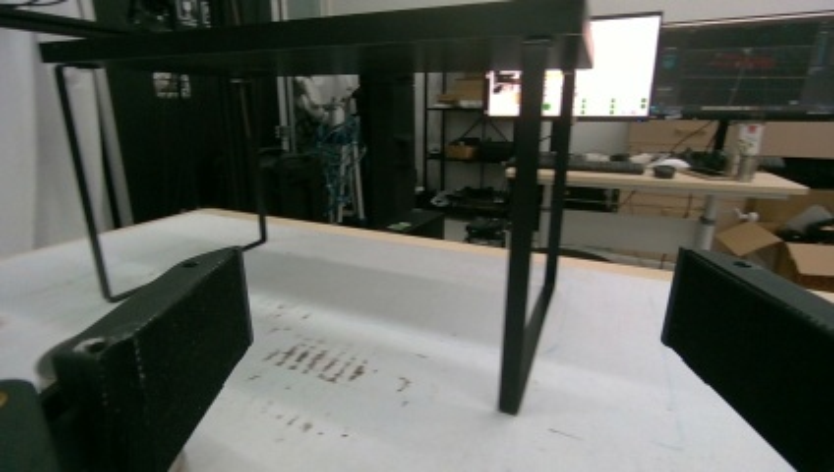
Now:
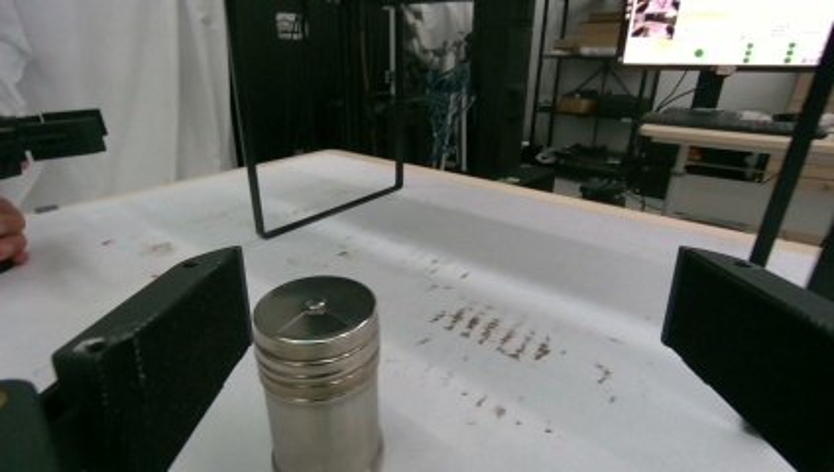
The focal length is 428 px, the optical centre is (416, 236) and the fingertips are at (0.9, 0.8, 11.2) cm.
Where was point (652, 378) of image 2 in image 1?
[442, 382]
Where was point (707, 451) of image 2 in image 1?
[466, 430]
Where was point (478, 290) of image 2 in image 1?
[315, 328]
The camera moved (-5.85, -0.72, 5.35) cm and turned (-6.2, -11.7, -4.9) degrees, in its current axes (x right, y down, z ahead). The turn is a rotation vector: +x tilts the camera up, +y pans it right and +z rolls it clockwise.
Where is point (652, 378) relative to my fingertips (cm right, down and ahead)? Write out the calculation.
Match in image 1: (442, 382)
Lens distortion: small
Corrected for the turn = (442, 382) rotated by (6.2, 11.7, 4.9) degrees = (519, 341)
Parallax in x = 519 − 652 = -133 px
Pixels from centre = 519 − 416 = 103 px
Depth = (focal length × move right − pixels from centre × move ahead) / parallax = (428 × (-5.85) − 103 × 5.35) / (-133) = (-2503.8 − 551.05) / (-133) = -3054.85 / (-133) = 23.0 cm
Right of the camera = (x − centre x) × depth / focal length = (652 − 416) × 23.0 / 428 = 12.7 cm
Down from the camera = (y − centre y) × depth / focal length = (378 − 236) × 23.0 / 428 = 7.6 cm
Offset = (right, down, depth) − fingertips = (12.7, 7.6, 23.0) − (0.9, 0.8, 11.2) = (11.8, 6.8, 11.8) cm
Would closing now pinch that exact spot? no
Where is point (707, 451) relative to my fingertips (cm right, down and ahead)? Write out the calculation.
Match in image 1: (466, 430)
Lens distortion: small
Corrected for the turn = (466, 430) rotated by (6.2, 11.7, 4.9) degrees = (539, 390)
Parallax in x = 539 − 707 = -168 px
Pixels from centre = 539 − 416 = 123 px
Depth = (focal length × move right − pixels from centre × move ahead) / parallax = (428 × (-5.85) − 123 × 5.35) / (-168) = (-2503.8 − 658.05) / (-168) = -3161.85 / (-168) = 18.8 cm
Right of the camera ≈ 12.9 cm
Down from the camera ≈ 9.6 cm
Offset = (right, down, depth) − fingertips = (12.9, 9.6, 18.8) − (0.9, 0.8, 11.2) = (12.0, 8.8, 7.6) cm
Would closing now pinch that exact spot? no
